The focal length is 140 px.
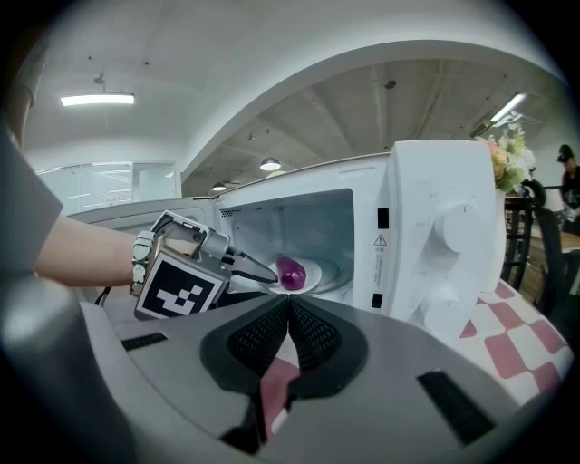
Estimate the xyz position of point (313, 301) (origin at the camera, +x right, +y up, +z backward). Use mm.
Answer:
(16, -51, -92)

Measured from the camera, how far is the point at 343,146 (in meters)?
4.015

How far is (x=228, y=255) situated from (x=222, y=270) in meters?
0.053

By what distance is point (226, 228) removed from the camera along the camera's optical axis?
1.017 feet

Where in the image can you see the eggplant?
[290,273]

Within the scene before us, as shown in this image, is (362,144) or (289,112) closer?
(289,112)

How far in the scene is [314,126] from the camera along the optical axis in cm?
308.8

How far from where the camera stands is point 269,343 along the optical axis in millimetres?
78

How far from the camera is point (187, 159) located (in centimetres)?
222.4

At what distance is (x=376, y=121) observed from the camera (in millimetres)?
2660

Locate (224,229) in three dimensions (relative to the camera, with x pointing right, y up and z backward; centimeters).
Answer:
(-15.9, 0.2, -30.6)

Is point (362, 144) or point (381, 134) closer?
point (381, 134)

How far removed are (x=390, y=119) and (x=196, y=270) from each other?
4.513 metres

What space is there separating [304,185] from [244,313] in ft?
0.512

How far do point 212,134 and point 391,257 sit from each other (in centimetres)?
234.8

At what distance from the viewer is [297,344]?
0.291ft

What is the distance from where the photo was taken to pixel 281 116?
8.691 feet

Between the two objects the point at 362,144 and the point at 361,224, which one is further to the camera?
the point at 362,144
